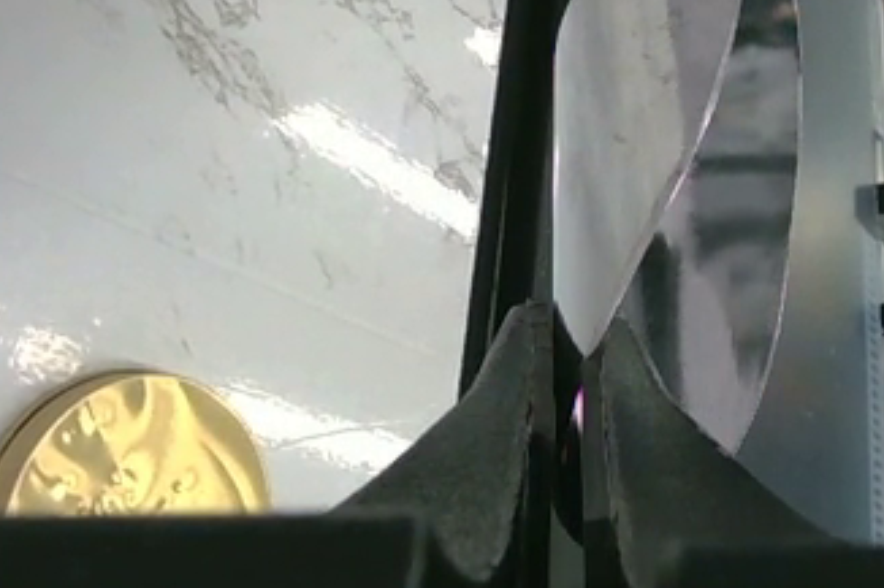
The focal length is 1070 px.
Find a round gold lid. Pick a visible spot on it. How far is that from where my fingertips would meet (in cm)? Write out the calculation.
Where the fingertips would meet: at (570, 327), depth ≈ 14.9 cm
Round gold lid: at (123, 445), depth ≈ 26.8 cm
Forward = object depth - fingertip depth = 26.8 - 14.9 = 11.9 cm
Right of the fingertips ≈ -11.4 cm
Down from the fingertips ≈ 4.5 cm
Total distance = √(forward² + right² + down²) = √(11.9² + (-11.4)² + 4.5²) = 17.1 cm
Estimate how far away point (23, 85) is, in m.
0.271
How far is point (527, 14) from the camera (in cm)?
49.2
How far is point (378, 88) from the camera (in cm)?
39.3
